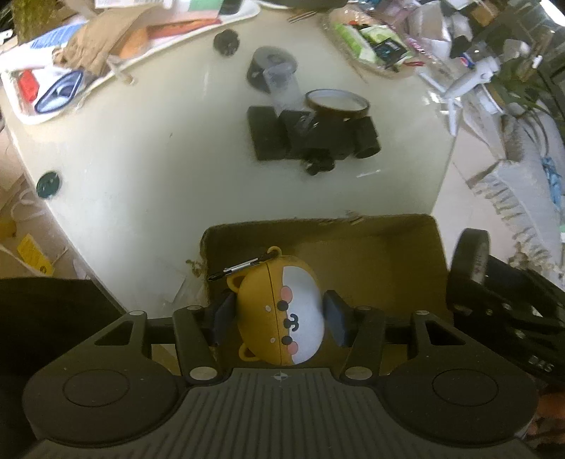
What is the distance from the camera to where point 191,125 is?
26.1 cm

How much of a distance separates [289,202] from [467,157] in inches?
51.82

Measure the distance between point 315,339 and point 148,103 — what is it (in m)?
0.293

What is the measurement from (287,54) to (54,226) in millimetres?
341

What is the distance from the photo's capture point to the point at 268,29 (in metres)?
0.351

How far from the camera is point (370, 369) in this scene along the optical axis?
61 millimetres

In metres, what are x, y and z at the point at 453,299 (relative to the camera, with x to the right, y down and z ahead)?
(0.129, 0.048, 0.160)

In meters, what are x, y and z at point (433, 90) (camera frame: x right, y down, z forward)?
(0.384, -0.361, 0.498)

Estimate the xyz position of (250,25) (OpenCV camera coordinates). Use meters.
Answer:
(-0.049, -0.357, 0.339)

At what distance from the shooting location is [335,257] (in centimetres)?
27.1

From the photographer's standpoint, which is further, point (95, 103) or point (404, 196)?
point (404, 196)

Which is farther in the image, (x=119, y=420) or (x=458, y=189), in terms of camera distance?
(x=458, y=189)

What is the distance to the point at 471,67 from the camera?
2.541 feet

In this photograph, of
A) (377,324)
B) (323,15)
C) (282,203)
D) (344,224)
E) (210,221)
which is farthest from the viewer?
(323,15)

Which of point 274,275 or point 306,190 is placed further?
point 306,190

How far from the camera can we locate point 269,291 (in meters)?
0.134

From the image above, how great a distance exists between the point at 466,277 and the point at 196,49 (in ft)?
1.338

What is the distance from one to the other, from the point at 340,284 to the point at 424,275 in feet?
0.312

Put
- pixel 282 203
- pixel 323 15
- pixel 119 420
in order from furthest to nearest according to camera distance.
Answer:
pixel 323 15 → pixel 282 203 → pixel 119 420

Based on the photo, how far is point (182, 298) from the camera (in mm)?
218

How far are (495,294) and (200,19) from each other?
1.593 feet

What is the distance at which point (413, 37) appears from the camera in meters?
0.495

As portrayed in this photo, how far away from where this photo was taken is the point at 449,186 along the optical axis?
1.126m
